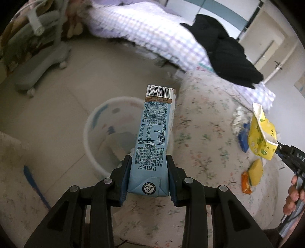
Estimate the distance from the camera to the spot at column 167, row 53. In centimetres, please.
Approx. 51.2 cm
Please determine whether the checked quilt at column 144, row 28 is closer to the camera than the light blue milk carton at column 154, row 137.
Nope
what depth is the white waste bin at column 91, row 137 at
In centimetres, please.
Approx. 21.4 cm
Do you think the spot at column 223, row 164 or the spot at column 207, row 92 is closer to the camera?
The spot at column 223, row 164
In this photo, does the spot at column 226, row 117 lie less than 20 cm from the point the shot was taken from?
Nope
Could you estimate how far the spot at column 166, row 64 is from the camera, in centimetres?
Approx. 89.6 cm
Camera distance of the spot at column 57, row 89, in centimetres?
Approx. 51.7 cm
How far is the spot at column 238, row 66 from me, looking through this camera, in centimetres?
Approx. 32.7 cm
